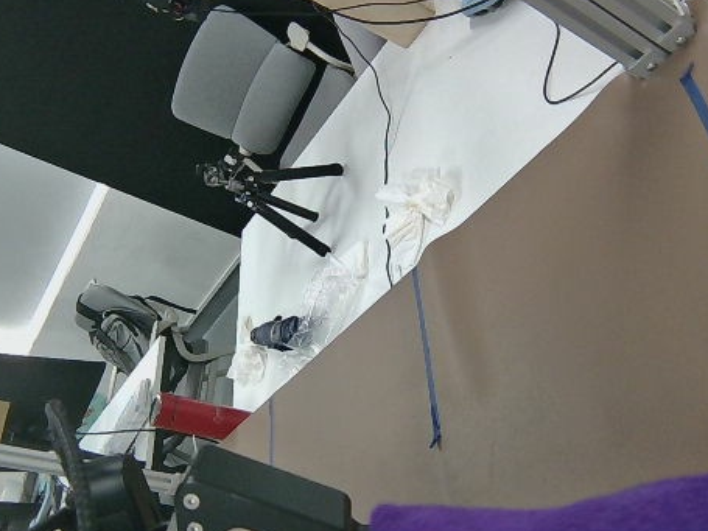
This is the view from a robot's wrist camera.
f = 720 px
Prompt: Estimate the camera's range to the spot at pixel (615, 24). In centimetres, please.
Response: 63 centimetres

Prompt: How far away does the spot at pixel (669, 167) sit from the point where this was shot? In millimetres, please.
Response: 632 millimetres

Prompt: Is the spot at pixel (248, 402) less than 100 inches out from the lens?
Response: yes

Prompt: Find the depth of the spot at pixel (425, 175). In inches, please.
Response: 46 inches

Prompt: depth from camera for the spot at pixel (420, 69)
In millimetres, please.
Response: 1317 millimetres

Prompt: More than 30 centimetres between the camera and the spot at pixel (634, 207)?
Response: yes

